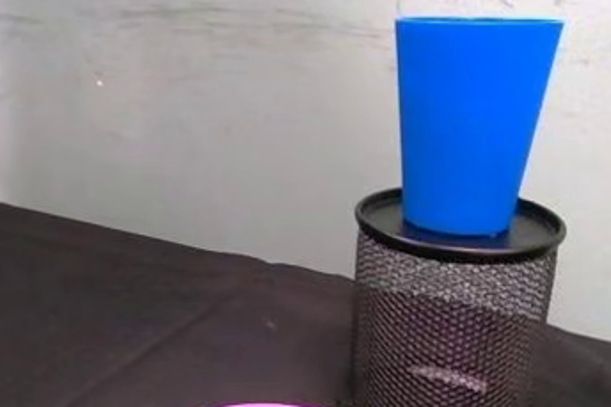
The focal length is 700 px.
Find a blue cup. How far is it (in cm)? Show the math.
Position in the image: (473, 73)
Edge pixels: (402, 127), (535, 127)
Size in the image = 535 - 402 = 133 px
Physical size: about 4.9 cm
Depth = focal length * physical size / size in the image = 700 * 4.9 / 133 = 25.8 cm
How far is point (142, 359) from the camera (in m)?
0.37
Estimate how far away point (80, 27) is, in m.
0.91
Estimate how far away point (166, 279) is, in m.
0.48
